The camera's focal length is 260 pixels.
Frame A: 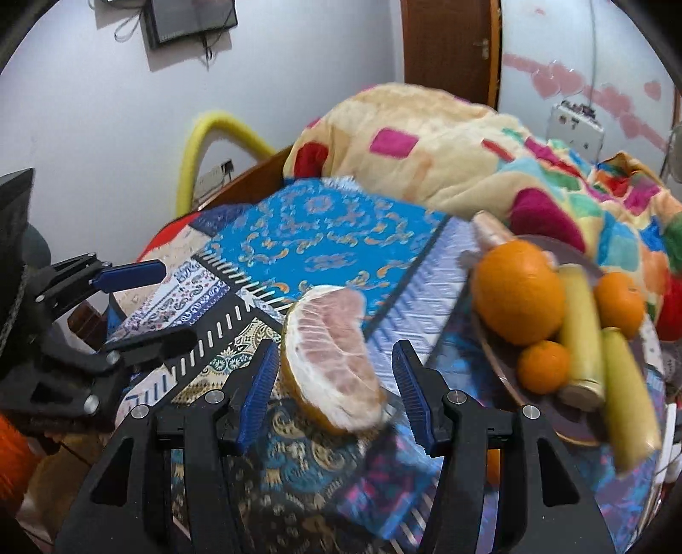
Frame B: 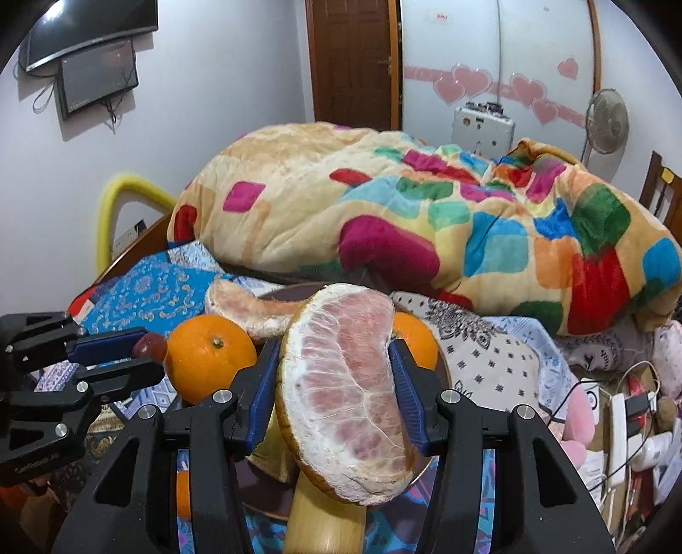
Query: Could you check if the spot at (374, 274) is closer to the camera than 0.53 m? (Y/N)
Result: Y
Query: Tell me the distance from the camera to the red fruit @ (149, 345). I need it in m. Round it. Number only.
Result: 0.12
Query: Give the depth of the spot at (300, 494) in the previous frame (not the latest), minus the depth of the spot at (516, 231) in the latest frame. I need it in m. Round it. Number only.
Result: -0.27
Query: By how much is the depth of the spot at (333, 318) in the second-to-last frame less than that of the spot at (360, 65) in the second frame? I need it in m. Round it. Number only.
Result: 1.63
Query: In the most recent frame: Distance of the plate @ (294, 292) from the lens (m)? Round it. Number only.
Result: 0.24
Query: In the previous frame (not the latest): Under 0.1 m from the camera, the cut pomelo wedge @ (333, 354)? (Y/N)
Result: N
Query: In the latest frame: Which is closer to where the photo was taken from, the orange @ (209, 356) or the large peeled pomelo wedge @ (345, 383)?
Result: large peeled pomelo wedge
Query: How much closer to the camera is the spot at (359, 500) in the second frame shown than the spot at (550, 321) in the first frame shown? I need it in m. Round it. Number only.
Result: 0.04
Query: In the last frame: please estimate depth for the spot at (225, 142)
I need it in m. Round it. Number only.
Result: 1.47
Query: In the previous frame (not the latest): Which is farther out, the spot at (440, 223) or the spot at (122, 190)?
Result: spot at (122, 190)
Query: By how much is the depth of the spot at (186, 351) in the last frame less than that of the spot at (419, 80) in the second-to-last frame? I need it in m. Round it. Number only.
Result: 1.74
